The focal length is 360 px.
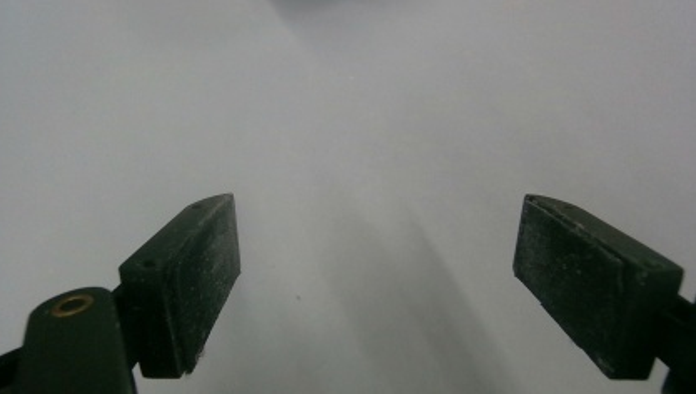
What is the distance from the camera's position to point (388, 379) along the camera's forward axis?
0.408ft

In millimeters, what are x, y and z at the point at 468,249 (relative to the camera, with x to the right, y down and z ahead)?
(46, 20, 140)

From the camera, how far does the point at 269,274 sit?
140mm

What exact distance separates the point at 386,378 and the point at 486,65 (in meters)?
0.145

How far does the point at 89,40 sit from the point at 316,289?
0.182 meters

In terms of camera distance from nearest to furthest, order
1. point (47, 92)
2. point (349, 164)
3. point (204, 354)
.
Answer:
1. point (204, 354)
2. point (349, 164)
3. point (47, 92)

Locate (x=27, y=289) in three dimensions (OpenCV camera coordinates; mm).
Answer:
(-126, 37, 142)

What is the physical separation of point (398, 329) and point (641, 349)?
0.251ft

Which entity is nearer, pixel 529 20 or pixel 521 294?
pixel 521 294

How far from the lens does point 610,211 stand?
0.143m

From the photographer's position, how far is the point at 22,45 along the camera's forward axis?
0.193m

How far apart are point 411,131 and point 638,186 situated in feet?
0.310

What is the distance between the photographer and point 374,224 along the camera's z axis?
0.146m

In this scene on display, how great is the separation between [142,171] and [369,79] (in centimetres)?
11.2

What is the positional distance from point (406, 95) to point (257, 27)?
0.290 ft

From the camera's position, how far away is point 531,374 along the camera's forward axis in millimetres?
123

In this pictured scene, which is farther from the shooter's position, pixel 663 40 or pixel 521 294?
pixel 663 40

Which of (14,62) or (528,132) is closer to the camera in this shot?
(528,132)

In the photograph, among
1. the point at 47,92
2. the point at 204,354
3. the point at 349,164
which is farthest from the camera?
the point at 47,92

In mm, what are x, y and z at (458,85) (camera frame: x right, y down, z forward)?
(52, -52, 170)

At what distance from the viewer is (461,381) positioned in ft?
0.403

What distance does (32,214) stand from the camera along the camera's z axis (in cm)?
15.4

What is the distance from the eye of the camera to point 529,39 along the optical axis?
0.179 meters
